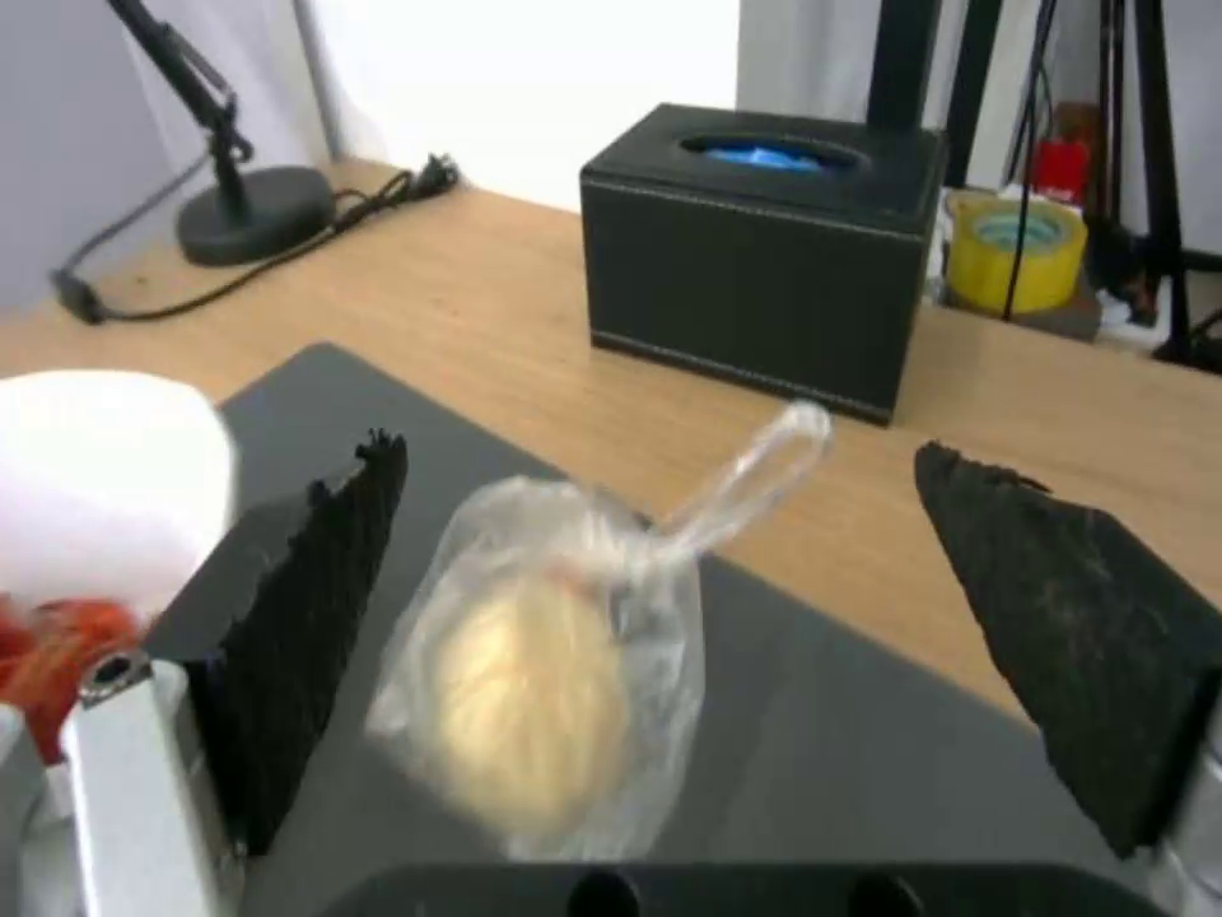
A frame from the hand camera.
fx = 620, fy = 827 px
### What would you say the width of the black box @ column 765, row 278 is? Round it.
Approximately 20 centimeters

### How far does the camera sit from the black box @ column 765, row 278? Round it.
Approximately 35 centimeters

